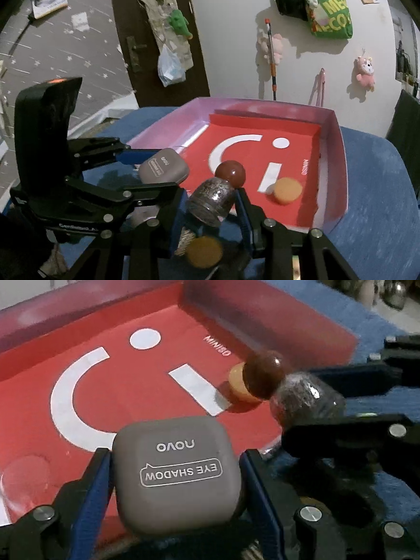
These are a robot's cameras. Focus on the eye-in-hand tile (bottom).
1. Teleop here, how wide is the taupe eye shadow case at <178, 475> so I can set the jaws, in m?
0.047 metres, roughly.
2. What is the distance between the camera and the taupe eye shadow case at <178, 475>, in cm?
Looks like 10.2 centimetres.
